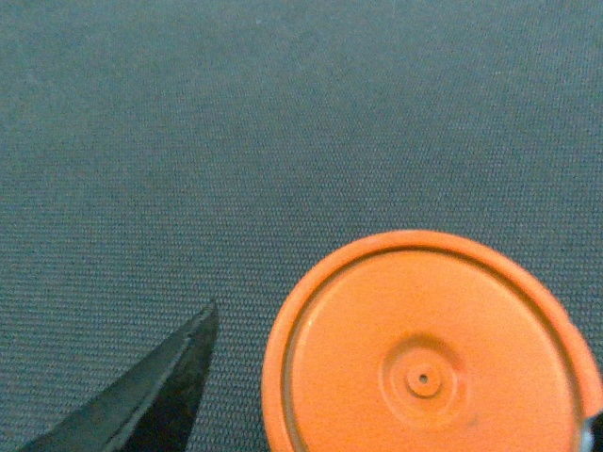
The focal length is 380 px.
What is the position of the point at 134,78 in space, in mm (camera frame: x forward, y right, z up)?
(207, -96, 86)

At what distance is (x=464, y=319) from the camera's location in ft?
0.227

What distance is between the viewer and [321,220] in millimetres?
149

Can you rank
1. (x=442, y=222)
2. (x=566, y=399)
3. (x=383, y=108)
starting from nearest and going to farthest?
(x=566, y=399)
(x=442, y=222)
(x=383, y=108)

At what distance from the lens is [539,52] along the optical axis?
7.26 inches

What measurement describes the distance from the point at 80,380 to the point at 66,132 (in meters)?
0.126

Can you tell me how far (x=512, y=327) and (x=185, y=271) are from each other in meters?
0.112

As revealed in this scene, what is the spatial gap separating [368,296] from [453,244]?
0.064ft

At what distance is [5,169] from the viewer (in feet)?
0.593

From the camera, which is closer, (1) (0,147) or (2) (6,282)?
(2) (6,282)

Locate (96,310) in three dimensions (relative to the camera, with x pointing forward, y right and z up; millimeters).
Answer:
(139, -79, -28)

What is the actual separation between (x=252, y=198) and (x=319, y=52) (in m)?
0.098

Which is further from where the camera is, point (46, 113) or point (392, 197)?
point (46, 113)

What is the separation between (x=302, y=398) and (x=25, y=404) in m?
0.111

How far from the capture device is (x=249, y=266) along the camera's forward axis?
0.141m

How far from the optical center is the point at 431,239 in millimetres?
74

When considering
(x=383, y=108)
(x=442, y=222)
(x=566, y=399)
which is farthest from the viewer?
(x=383, y=108)

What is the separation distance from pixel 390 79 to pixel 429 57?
0.98 inches

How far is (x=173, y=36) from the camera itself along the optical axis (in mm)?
224

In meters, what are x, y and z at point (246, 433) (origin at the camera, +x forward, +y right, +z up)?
(0.111, -0.019, -0.059)

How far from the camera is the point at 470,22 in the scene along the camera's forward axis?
199 mm

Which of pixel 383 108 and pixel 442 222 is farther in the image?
pixel 383 108

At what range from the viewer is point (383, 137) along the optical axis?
166 millimetres
